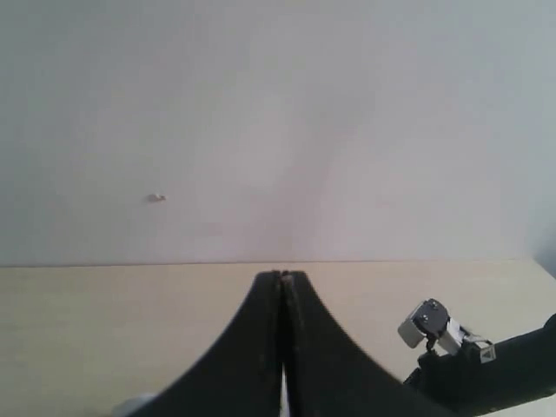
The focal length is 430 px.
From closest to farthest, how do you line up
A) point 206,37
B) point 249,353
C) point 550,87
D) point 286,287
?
point 249,353, point 286,287, point 206,37, point 550,87

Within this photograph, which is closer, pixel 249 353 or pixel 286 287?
pixel 249 353

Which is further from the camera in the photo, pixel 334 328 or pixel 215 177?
pixel 215 177

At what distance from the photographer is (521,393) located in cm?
34.2

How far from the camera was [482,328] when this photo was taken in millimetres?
716

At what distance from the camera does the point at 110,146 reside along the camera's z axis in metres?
0.507

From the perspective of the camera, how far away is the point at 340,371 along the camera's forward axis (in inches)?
2.76

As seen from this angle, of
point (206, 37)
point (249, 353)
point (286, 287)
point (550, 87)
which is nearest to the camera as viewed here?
point (249, 353)

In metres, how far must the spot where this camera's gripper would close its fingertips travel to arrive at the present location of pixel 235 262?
0.579

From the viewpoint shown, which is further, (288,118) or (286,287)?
(288,118)

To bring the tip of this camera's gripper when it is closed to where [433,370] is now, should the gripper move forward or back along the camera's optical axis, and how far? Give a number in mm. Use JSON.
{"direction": "forward", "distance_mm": 273}

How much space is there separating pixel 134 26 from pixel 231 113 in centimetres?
14.3

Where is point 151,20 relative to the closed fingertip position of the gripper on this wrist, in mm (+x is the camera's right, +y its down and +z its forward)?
(-127, -202, 314)

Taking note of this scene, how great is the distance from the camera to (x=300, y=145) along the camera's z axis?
0.576 metres

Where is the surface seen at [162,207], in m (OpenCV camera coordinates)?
(-0.155, 0.024, 0.581)

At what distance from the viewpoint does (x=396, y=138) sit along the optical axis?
61.3cm

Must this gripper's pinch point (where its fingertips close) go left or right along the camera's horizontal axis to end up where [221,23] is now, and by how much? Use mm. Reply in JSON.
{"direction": "left", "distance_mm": 59}

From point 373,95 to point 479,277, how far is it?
0.494 metres

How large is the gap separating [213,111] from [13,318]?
1.129ft

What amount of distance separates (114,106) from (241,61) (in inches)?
5.91

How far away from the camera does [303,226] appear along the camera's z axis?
0.674m

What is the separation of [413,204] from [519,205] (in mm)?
231

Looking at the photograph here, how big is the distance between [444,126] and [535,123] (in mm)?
164

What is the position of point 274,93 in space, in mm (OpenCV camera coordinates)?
(-3, -116, 518)

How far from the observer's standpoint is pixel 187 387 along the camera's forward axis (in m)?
0.066

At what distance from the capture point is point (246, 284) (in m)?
0.675

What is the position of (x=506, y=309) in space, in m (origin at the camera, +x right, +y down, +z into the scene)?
(0.413, 0.217, 0.778)
